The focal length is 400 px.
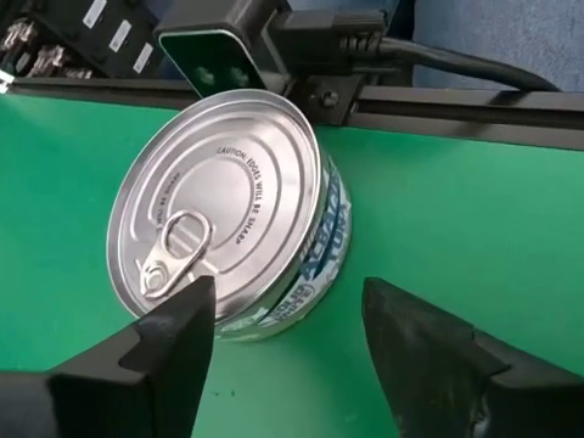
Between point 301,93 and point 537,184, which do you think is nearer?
point 537,184

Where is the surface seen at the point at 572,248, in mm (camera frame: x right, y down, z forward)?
(72, 8, 107)

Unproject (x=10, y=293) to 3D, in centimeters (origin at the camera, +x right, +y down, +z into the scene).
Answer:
(-16.3, 4.3, 21.3)

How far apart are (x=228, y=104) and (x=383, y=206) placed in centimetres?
6.4

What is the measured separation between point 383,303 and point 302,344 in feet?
0.14

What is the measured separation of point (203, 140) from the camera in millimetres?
138

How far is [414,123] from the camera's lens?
0.14 meters

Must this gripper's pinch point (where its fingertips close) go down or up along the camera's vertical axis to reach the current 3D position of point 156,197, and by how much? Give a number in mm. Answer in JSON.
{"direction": "up", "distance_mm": 28}

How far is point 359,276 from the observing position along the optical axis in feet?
0.42

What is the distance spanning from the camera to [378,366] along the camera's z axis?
0.10 meters

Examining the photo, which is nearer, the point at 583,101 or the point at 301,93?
the point at 583,101

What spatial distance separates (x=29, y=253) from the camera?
0.22 metres

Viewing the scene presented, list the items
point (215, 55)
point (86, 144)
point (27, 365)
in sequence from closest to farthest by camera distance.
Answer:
point (215, 55) → point (27, 365) → point (86, 144)

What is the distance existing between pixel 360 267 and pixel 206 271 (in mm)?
50

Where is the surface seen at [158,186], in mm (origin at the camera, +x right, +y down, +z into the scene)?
(-48, -12, 139)

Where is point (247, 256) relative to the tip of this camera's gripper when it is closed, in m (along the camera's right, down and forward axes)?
(-0.013, -0.010, 0.001)

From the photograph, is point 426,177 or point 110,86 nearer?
point 426,177

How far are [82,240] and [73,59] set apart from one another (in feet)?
1.23

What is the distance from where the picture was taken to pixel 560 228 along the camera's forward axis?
110 mm

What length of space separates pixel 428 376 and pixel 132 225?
0.11 m

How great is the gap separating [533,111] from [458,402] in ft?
0.31

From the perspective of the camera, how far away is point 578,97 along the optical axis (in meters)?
0.12

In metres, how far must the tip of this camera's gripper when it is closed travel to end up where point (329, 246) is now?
0.02

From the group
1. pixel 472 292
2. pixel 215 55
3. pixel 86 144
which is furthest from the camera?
pixel 86 144

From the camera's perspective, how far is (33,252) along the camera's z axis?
8.60 inches

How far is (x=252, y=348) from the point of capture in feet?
0.44

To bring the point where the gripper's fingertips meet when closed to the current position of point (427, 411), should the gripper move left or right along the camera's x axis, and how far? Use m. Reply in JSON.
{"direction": "right", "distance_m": 0.026}
